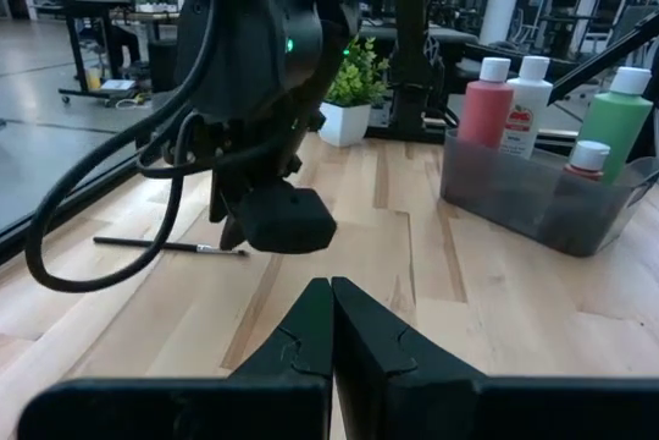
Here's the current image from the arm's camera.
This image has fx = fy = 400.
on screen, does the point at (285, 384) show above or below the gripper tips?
below

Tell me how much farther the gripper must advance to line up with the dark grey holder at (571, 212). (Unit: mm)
roughly 268 mm

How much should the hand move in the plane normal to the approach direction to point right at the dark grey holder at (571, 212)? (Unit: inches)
10.2 in to the right; 2.5 in down

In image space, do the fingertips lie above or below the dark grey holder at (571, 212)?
below

